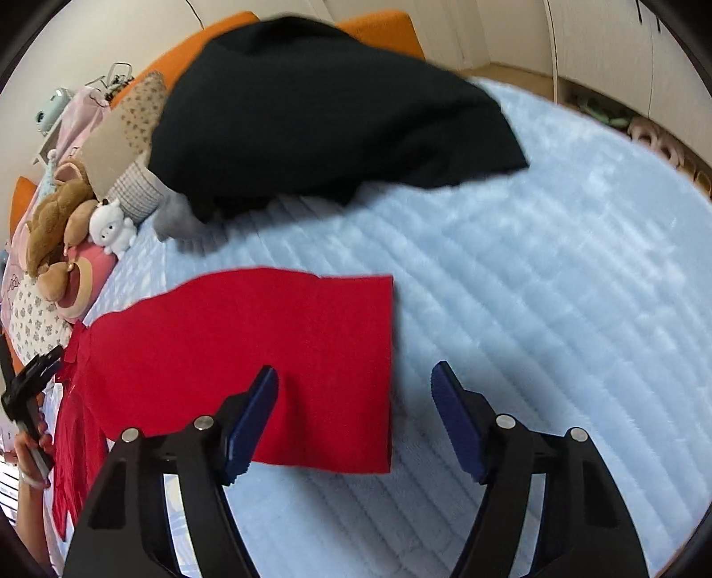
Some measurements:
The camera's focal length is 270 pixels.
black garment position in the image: 329,111
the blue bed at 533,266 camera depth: 12 centimetres
